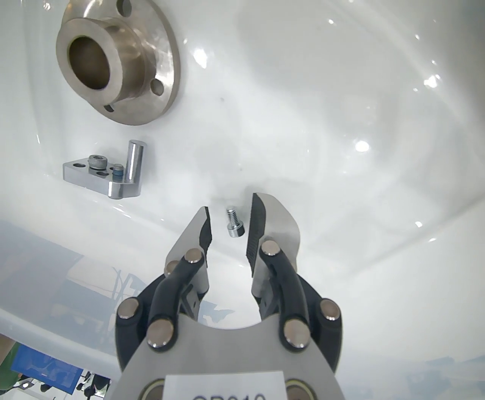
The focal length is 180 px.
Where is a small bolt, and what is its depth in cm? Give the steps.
Location: (235, 227)
Opposite edges: (230, 206), (237, 237)
Apparent span = √((237 - 230)² + (237 - 206)²) = 32 px
Real span ≈ 2.5 cm
Depth = focal length × real span / apparent span = 180 × 2.5 / 32 = 14.1 cm
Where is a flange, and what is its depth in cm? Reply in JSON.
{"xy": [116, 52], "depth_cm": 6.5}
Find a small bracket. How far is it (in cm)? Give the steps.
Location: (101, 181)
Opposite edges: (63, 169), (141, 169)
Apparent span = 141 - 63 = 78 px
Real span ≈ 4.4 cm
Depth = focal length × real span / apparent span = 180 × 4.4 / 78 = 10.2 cm
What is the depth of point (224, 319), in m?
0.243
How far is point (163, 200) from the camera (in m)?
0.141
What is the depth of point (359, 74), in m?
0.074
